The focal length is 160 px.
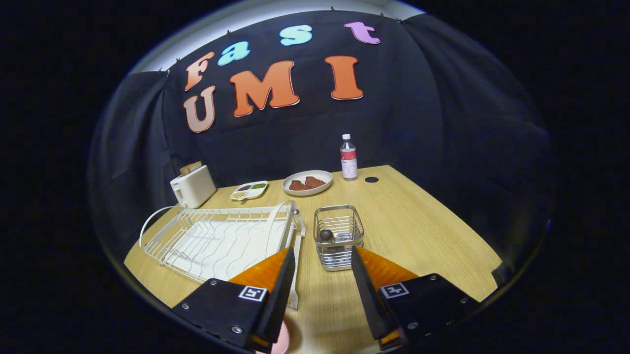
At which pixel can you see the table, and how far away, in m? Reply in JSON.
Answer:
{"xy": [418, 221], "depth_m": 0.315}

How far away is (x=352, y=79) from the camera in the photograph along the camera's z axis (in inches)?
24.00

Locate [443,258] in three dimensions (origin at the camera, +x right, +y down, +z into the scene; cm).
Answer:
(22.7, 15.8, 19.7)

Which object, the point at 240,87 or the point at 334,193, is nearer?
the point at 334,193

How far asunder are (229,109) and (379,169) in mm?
829

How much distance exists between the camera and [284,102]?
663 millimetres

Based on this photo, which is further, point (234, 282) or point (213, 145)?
point (213, 145)

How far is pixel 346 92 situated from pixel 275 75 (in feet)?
1.191

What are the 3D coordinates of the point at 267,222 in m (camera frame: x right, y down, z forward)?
(-0.070, 0.061, 0.202)

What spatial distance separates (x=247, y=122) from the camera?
70.2 centimetres

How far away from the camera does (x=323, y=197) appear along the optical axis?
510 millimetres

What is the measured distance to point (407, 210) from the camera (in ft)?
1.199

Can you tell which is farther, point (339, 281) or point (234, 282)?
point (339, 281)

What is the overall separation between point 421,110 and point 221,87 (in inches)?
43.10

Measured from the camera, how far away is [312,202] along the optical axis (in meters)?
0.493

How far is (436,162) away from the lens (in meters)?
0.757

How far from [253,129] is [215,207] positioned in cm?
46.3

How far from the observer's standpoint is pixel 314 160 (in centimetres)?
78.4
